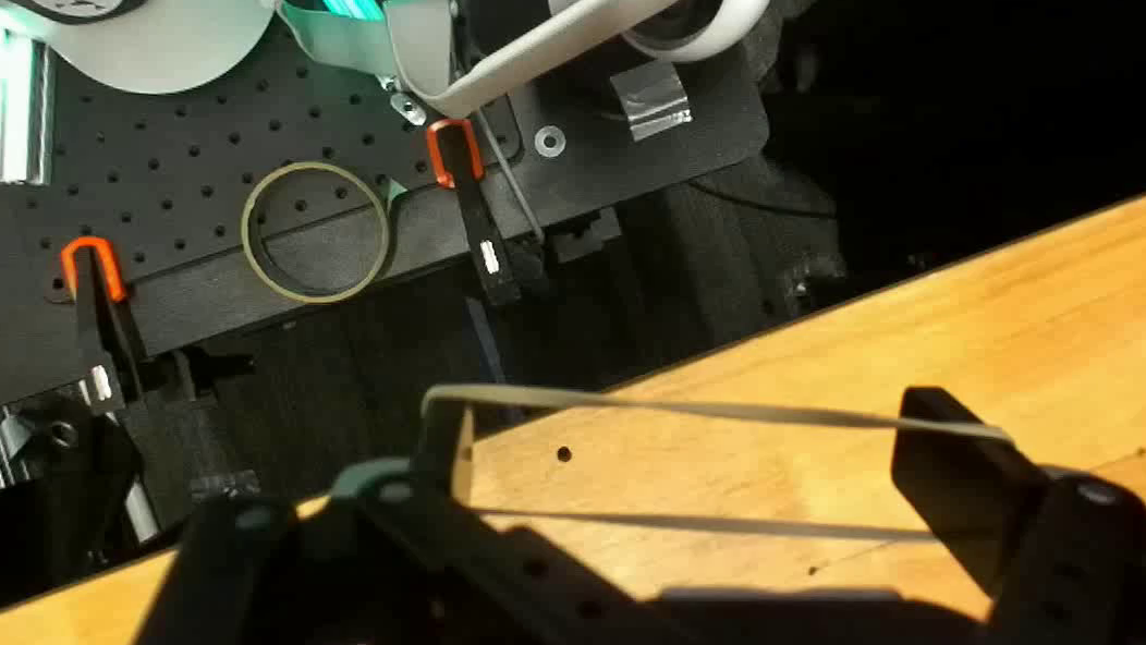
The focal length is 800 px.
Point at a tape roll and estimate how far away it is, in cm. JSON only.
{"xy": [313, 294], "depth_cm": 50.9}
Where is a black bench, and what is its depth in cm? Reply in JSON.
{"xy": [193, 161], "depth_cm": 50.5}
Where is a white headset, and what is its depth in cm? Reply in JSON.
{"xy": [598, 28], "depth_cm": 33.7}
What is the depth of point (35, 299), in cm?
50.9
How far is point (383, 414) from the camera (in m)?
1.495
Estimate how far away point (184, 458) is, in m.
1.506
